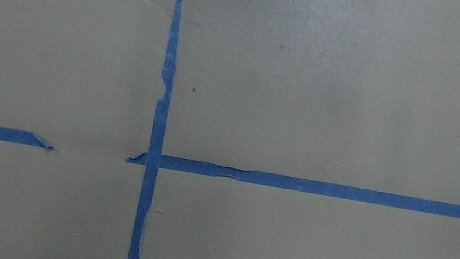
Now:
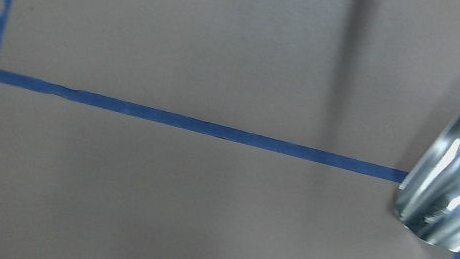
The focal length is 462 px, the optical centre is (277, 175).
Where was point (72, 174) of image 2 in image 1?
[249, 258]
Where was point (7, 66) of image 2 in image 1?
[174, 152]
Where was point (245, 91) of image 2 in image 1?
[418, 157]
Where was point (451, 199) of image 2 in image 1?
out of view
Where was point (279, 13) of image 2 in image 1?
[445, 74]
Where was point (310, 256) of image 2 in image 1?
out of view
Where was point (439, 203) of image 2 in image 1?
out of view
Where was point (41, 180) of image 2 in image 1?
out of view
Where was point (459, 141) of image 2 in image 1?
out of view
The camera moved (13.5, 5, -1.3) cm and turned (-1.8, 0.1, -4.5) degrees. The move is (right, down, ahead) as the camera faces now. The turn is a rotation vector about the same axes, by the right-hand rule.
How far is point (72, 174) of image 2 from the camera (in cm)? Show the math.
Match in image 1: (249, 258)
Lens distortion: small
Without the rotation = (249, 258) rotated by (1.8, -0.1, 4.5) degrees = (243, 241)
Shift in x = 243 − 72 = 171 px
Pixels from centre = 243 − 277 = -34 px
Depth = (focal length × move right − pixels from centre × move ahead) / shift = (462 × 13.5 − (-34) × (-1.3)) / 171 = (6237 − 44.2) / 171 = 6192.8 / 171 = 36.2 cm
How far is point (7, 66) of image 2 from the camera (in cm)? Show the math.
Match in image 1: (174, 152)
Lens distortion: small
Without the rotation = (174, 152) rotated by (1.8, -0.1, 4.5) degrees = (176, 129)
Shift in x = 176 − 7 = 169 px
Pixels from centre = 176 − 277 = -101 px
Depth = (focal length × move right − pixels from centre × move ahead) / shift = (462 × 13.5 − (-101) × (-1.3)) / 169 = (6237 − 131.3) / 169 = 6105.7 / 169 = 36.1 cm
